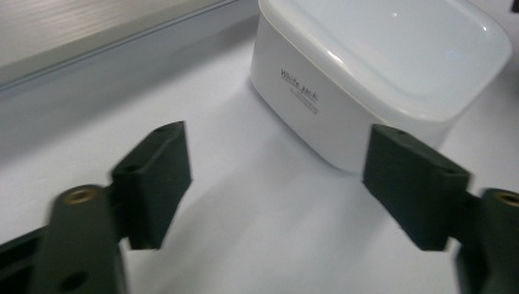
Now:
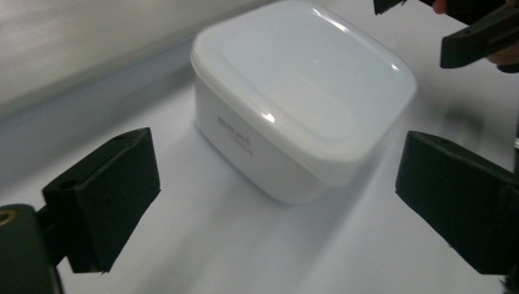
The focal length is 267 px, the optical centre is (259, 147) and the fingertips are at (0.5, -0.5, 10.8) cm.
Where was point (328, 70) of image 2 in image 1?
[408, 24]
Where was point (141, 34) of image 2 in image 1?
out of view
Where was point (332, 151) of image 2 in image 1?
[418, 107]
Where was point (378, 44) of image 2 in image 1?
[466, 2]
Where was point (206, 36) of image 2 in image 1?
out of view
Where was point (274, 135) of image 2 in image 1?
[351, 85]
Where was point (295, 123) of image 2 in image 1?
[375, 74]
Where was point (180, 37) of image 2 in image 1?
out of view
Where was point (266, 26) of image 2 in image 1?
out of view
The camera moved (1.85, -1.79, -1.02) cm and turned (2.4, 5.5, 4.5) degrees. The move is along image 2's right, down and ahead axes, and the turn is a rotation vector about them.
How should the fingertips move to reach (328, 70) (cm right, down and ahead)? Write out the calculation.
Same point in image 1: (408, 24)
Lens distortion: small
Corrected for the turn = (408, 24) rotated by (-2.4, -5.5, -4.5) degrees = (365, 33)
Shift in x = 365 - 328 = 37 px
Pixels from centre = 365 - 259 = 106 px
Depth = (focal length × move right - pixels from centre × move ahead) / shift = (267 × 1.85 - 106 × (-1.02)) / 37 = (493.95 - (-108.12)) / 37 = 602.07 / 37 = 16.3 cm
Right of the camera = (x - centre x) × depth / focal length = (328 - 259) × 16.3 / 267 = 4.2 cm
Down from the camera = (y - centre y) × depth / focal length = (70 - 147) × 16.3 / 267 = -4.7 cm
Offset = (right, down, depth) - fingertips = (4.2, -4.7, 16.3) - (0.5, -0.5, 10.8) = (3.7, -4.2, 5.5) cm
Between the fingers? no
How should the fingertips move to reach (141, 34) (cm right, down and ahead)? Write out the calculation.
Same point in image 1: out of view, so can't triangulate
Depth ≈ 21.1 cm
Right of the camera ≈ -9.5 cm
Down from the camera ≈ -9.0 cm
Offset = (right, down, depth) - fingertips = (-9.5, -9.0, 21.1) - (0.5, -0.5, 10.8) = (-10.0, -8.5, 10.3) cm
Between the fingers? no
